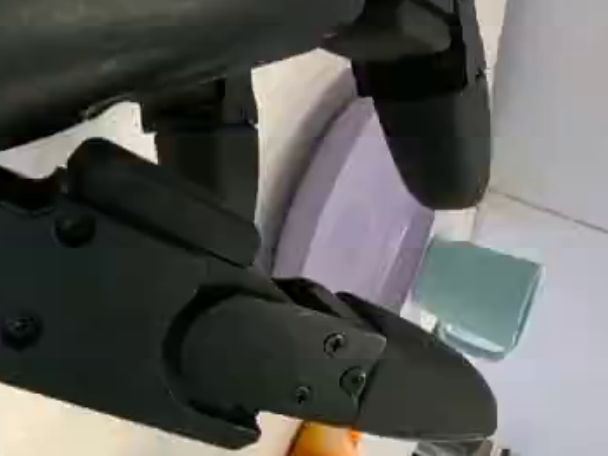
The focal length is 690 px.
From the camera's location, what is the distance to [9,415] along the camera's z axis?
219 millimetres

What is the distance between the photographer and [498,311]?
1.855 feet

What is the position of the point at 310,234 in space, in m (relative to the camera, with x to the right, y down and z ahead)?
(0.004, 0.003, 0.309)

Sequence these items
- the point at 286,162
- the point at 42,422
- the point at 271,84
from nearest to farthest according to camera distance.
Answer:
the point at 42,422, the point at 271,84, the point at 286,162

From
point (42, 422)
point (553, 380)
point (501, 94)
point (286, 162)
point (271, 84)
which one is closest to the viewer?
point (42, 422)

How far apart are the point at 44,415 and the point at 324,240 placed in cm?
18.8

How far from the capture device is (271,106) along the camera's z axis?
0.300 meters

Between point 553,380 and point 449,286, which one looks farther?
point 553,380

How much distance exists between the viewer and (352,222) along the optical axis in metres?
0.413

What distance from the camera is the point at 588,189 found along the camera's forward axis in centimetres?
65.0

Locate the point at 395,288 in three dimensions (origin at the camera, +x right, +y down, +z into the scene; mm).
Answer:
(65, 42, 476)

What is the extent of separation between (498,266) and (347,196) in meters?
0.239

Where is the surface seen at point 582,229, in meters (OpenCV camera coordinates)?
(0.285, 0.002, 0.674)

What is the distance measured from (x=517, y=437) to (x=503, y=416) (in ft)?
0.112

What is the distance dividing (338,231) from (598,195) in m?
0.366

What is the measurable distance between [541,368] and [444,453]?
102.3cm

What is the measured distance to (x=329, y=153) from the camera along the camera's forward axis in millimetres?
324

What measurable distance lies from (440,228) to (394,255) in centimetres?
18.8

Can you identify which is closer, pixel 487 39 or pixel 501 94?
pixel 487 39

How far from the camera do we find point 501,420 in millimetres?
892

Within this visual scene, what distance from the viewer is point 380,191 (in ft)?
1.405

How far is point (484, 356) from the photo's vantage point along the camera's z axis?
0.630 metres
